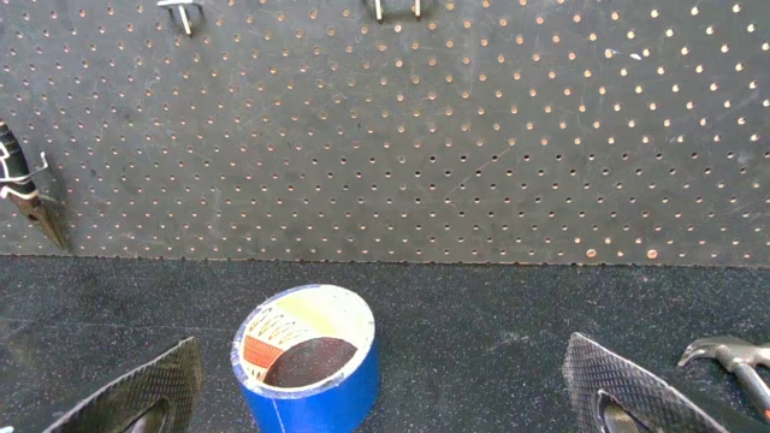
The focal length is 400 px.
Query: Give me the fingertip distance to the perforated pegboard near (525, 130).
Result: 26.7 cm
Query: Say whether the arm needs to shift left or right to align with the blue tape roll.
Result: left
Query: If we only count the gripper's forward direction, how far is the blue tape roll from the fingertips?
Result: 14.0 cm
